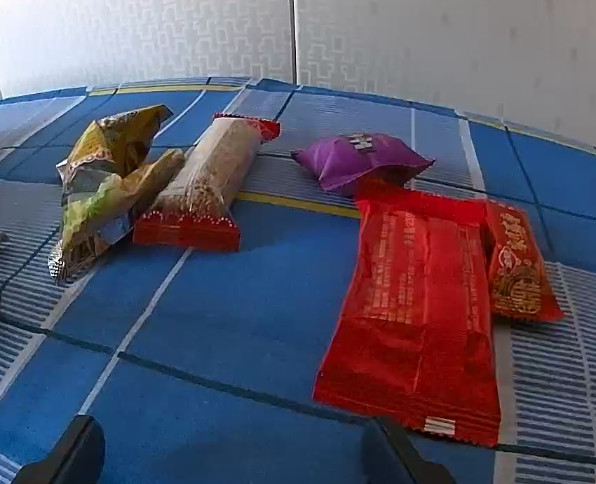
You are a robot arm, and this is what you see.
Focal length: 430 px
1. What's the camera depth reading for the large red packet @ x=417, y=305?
14.5 cm
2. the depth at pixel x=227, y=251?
18.5 cm
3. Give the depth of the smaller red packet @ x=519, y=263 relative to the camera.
16.3 cm
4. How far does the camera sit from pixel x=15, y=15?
37.7 cm
